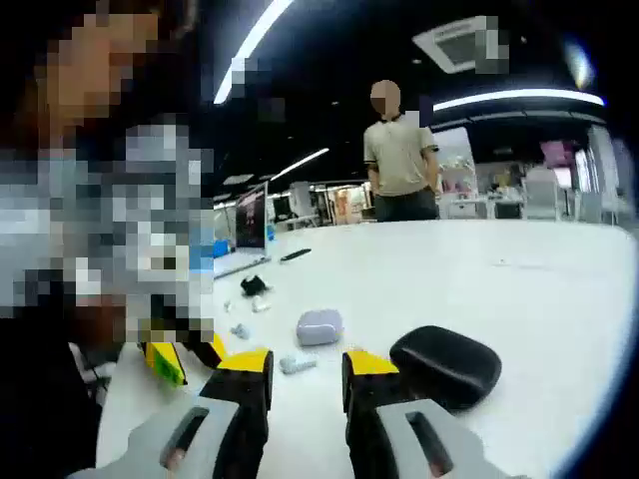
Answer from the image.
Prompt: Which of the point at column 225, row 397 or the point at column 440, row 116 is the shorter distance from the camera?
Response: the point at column 225, row 397

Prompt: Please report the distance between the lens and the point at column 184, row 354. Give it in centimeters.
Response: about 21.3 cm

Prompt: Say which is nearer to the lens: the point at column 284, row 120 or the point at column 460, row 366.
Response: the point at column 460, row 366

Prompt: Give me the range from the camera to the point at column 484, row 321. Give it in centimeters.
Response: about 15.7 cm

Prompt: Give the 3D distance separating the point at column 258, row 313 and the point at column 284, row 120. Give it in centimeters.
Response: about 375.7 cm

